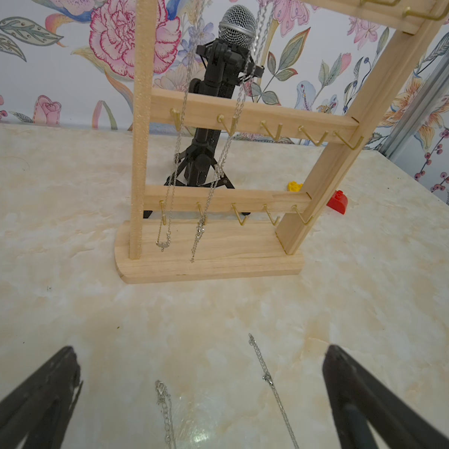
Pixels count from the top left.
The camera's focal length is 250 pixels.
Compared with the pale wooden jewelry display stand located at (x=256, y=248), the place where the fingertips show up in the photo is lower.
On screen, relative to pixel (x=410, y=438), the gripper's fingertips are higher.
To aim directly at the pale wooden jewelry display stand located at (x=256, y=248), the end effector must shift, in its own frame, down.
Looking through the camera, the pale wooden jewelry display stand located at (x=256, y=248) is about 13.3 inches away.
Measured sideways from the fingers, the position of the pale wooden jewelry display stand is 2.9 inches right.
